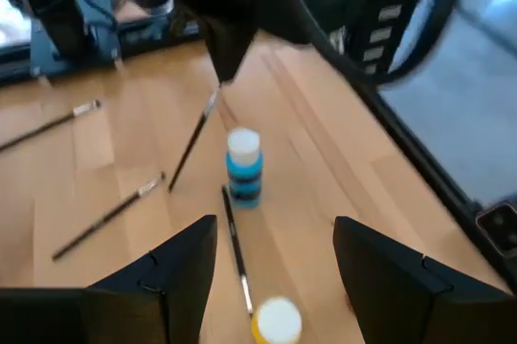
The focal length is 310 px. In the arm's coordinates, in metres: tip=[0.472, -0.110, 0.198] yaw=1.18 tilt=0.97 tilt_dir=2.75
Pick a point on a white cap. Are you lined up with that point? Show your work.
White cap: pixel (244, 138)
Going straight down, the gripper lands at: (265, 302)
Gap right in the picture ~ -0.012 m
Gap up in the picture ~ 0.130 m
Picture right, in the arm's axes = (cos(yaw), sin(yaw)) = (cos(1.18), sin(1.18)) = (0.381, 0.925)
Picture up, in the arm's axes = (-sin(yaw), cos(yaw)) = (-0.925, 0.381)
Move = gap right * picture right + gap up * picture up = -0.012 * (0.381, 0.925) + 0.130 * (-0.925, 0.381) = (-0.125, 0.038) m
New position = tip + move = (0.472, -0.110) + (-0.125, 0.038) = (0.347, -0.072) m
Length of the move = sqrt((-0.125)**2 + 0.038**2) = 0.131 m
Lined up (within 0.02 m)? 0.131 >= 0.02, so no
